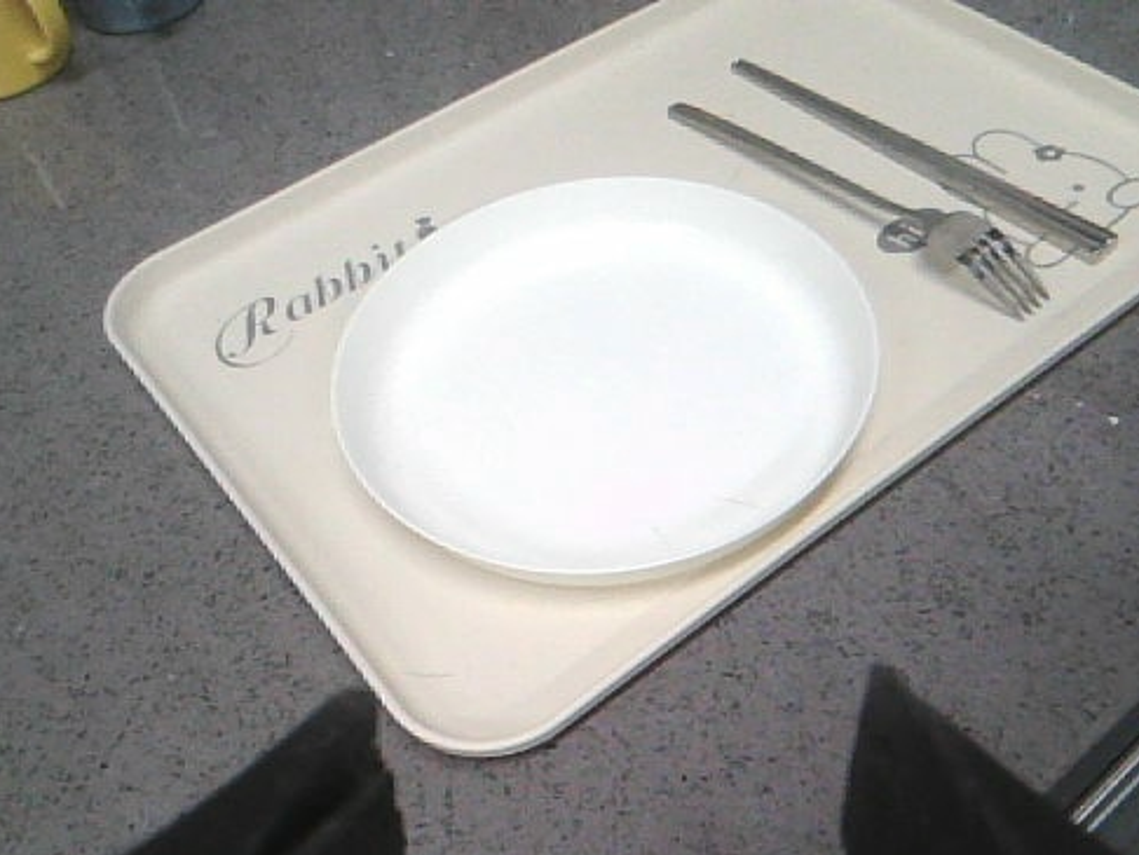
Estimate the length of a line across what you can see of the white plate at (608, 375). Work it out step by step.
Real span ≈ 18.0 cm
Edges: (333, 380), (875, 380)
Span in the image = 875 - 333 = 542 px
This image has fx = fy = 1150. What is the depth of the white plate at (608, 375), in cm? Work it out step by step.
Distance = focal length · real span / span in the image = 1150 · 18.0 / 542 = 38.2 cm
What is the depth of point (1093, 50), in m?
0.50
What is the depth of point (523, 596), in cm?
35.0
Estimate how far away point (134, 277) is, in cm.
44.2
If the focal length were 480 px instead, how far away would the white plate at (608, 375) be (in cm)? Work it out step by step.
Distance = focal length · real span / span in the image = 480 · 18.0 / 542 = 15.9 cm
